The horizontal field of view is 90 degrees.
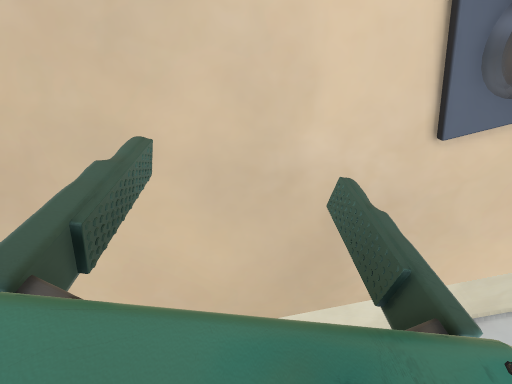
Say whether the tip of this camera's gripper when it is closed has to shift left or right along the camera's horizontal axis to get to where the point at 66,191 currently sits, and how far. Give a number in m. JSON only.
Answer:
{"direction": "left", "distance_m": 0.056}

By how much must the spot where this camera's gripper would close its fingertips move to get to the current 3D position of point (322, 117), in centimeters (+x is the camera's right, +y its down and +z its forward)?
(5.4, -4.6, 4.4)

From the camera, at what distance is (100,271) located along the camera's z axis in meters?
0.264

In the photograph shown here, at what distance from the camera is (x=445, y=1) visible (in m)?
0.156

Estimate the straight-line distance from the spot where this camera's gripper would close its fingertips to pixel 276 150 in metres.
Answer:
0.065

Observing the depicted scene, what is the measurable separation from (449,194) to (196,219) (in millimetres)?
231

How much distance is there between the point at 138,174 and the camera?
0.116 m

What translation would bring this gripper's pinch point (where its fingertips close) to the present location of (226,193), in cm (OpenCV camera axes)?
(-2.1, 1.0, 7.5)

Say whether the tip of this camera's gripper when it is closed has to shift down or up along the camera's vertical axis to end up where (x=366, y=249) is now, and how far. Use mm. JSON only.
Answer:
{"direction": "down", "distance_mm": 34}

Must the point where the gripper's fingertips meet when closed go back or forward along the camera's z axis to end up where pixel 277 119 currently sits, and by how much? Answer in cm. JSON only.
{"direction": "forward", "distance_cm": 4.4}

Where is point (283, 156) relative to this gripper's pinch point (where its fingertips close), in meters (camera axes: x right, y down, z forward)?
(0.027, -0.019, 0.059)

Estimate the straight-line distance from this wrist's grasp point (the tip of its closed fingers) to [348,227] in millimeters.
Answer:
61

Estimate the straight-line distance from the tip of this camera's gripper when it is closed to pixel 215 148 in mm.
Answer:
65

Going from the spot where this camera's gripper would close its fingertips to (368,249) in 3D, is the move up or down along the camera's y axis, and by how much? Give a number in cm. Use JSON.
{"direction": "down", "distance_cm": 3.4}

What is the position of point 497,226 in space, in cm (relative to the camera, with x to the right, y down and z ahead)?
(24.0, 3.4, 25.3)

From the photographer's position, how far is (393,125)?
19.5 cm

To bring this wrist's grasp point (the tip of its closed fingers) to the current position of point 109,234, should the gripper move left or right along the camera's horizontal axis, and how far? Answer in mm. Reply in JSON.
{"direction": "left", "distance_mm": 49}

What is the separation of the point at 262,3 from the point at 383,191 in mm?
173

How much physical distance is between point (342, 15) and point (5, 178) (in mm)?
278

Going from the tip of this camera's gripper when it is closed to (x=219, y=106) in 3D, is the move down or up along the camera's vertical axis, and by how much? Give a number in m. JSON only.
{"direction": "up", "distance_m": 0.052}
